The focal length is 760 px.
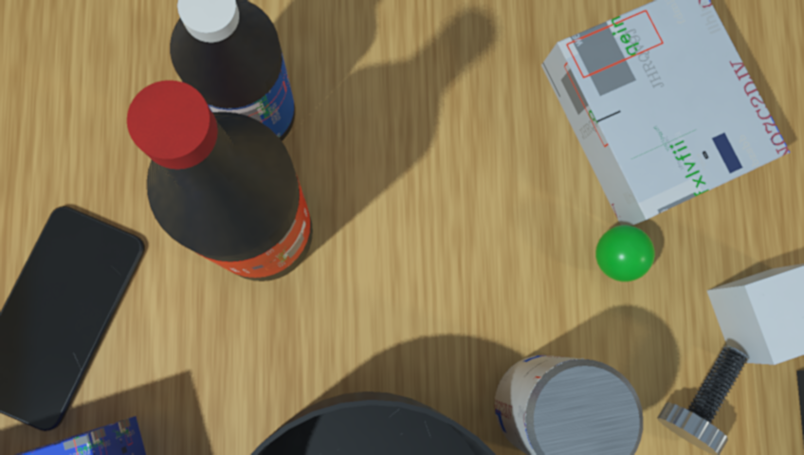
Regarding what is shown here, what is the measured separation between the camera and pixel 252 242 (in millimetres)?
385

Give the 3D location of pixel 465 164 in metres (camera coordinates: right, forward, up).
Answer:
(0.049, 0.594, 0.049)

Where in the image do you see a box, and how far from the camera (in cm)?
[662, 106], 55.9 cm

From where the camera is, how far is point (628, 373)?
0.579 metres

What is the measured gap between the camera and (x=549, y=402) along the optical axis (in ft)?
1.517

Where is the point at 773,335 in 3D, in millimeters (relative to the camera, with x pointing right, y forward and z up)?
(261, 531, -76)

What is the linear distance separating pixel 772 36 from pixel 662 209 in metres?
0.204

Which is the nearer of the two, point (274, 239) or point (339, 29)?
point (274, 239)

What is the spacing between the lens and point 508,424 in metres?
0.518

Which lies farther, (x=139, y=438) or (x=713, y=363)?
(x=713, y=363)

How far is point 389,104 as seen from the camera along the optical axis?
1.957 feet

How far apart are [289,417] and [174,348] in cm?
9.9

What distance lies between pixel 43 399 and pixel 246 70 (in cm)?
28.8

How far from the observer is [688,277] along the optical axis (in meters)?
0.593

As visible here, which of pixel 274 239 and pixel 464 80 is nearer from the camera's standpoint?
pixel 274 239

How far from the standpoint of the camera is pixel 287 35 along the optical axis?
0.599m

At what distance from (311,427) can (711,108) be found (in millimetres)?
378

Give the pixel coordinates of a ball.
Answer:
[625,253]

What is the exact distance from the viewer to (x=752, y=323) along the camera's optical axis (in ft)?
1.774
